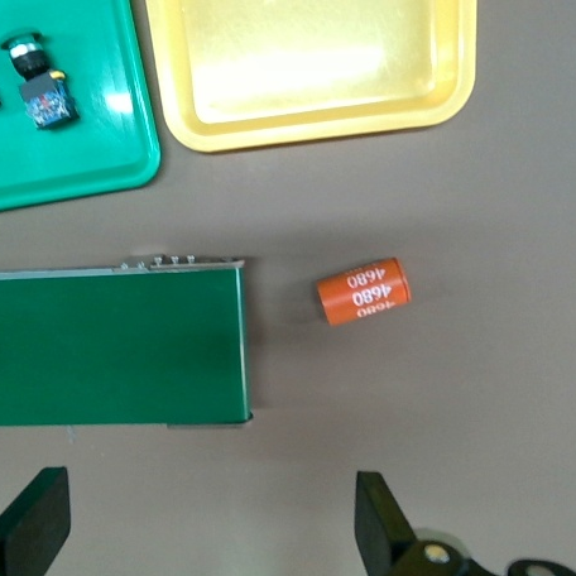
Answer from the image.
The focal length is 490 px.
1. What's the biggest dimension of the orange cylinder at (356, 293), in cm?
That's around 8.0 centimeters.
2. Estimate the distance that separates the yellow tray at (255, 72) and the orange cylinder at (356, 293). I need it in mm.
Roughly 219 millimeters in a straight line.
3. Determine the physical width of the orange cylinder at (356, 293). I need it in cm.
4.5 centimeters, roughly.
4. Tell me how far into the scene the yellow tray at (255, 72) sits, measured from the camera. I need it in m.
Approximately 0.434 meters.
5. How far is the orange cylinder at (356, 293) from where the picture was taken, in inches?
Maybe 17.8 inches.
